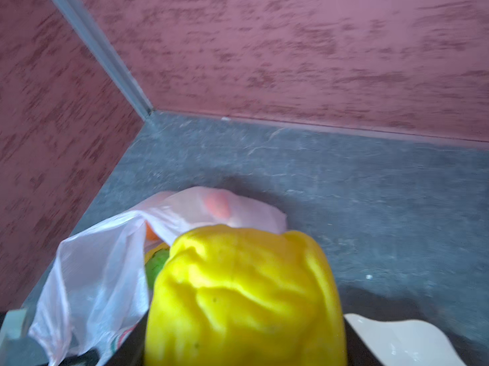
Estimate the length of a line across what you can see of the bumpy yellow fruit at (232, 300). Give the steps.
Physical size ≈ 6.0 cm
Opposite edges: (152, 300), (339, 300)
Apparent size = 339 − 152 = 187 px
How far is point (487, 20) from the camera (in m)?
0.30
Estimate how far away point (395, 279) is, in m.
0.36
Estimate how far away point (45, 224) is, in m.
0.56
